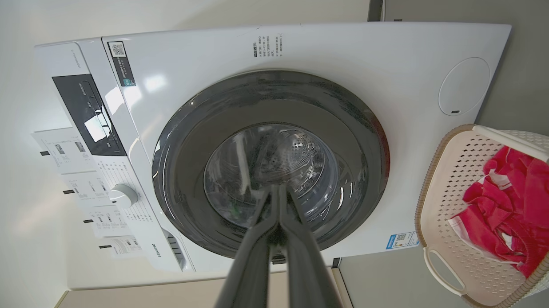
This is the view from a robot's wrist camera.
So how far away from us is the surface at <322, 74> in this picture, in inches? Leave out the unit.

16.5

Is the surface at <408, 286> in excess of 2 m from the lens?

no

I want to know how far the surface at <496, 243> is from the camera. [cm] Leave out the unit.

42.0

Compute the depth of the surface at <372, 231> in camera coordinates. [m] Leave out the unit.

0.635

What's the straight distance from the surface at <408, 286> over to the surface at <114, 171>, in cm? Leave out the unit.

104.3

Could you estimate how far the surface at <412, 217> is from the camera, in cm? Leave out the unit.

62.2

